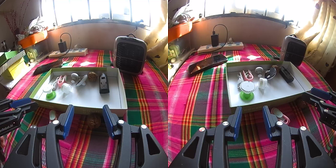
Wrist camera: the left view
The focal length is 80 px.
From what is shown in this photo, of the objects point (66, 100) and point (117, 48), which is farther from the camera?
point (117, 48)

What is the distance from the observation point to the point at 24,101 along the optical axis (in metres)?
0.15

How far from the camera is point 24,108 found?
11.7cm

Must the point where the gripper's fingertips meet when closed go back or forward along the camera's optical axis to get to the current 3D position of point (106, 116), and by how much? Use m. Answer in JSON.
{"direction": "back", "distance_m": 0.036}

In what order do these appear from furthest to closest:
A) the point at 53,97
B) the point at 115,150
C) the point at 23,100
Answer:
the point at 53,97
the point at 23,100
the point at 115,150

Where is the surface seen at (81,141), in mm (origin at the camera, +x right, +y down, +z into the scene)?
(-6, 111, 125)

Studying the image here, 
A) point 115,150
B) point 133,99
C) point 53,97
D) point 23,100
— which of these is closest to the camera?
point 115,150

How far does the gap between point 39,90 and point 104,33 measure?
503 mm

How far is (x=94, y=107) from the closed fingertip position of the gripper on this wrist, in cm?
1.7

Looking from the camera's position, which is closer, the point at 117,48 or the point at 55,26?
the point at 117,48

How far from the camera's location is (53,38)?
56.4 cm

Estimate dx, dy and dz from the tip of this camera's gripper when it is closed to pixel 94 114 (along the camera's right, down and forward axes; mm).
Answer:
(12, 19, 18)

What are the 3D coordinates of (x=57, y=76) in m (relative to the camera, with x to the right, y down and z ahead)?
(-0.103, -0.027, 0.294)

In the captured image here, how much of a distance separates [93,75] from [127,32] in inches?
16.53

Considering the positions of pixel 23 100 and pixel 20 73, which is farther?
pixel 20 73

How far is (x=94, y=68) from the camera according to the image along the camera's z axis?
250 mm

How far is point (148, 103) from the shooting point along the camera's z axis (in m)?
0.16

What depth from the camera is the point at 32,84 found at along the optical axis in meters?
0.29

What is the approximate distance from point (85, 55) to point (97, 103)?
0.32m

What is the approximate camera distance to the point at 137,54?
199mm

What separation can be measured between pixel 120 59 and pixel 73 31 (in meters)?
0.45

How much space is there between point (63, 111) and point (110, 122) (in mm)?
129

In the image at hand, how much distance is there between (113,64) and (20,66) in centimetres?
56.8

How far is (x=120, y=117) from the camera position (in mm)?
152

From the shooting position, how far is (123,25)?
0.36 m

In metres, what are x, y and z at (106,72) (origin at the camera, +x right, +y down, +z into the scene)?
(0.073, -0.039, 0.248)

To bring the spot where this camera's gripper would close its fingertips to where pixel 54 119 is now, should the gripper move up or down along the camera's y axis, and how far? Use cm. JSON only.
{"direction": "down", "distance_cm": 3.2}
